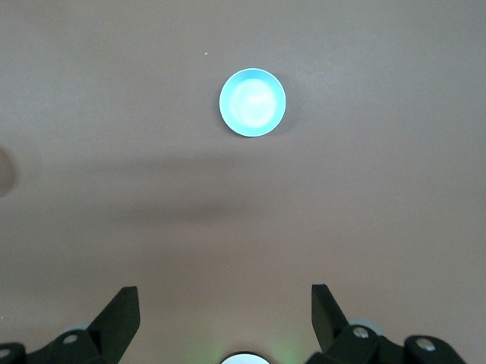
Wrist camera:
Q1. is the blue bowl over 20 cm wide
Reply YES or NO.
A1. NO

